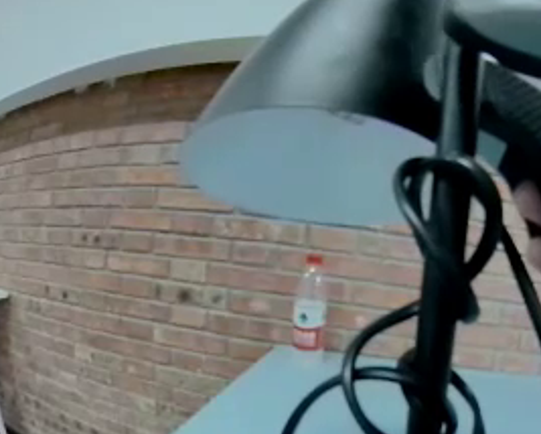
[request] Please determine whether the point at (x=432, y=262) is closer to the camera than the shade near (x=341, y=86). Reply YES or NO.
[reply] YES
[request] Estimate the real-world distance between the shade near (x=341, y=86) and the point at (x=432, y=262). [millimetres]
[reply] 68 mm
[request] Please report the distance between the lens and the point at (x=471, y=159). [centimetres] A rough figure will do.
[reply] 9 cm
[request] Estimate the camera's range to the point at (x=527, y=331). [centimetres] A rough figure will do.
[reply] 50 cm
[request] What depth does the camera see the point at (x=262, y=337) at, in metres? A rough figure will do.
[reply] 0.75 m
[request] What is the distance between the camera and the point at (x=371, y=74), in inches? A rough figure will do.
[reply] 4 in
